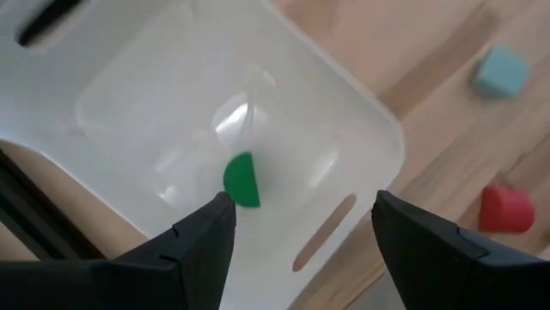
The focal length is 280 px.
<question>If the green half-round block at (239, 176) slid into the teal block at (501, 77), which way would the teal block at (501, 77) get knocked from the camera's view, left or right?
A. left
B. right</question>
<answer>B. right</answer>
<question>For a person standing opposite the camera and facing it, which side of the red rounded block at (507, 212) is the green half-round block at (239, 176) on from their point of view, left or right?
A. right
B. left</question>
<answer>A. right</answer>
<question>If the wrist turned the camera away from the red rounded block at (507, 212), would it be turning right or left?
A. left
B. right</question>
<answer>A. left</answer>
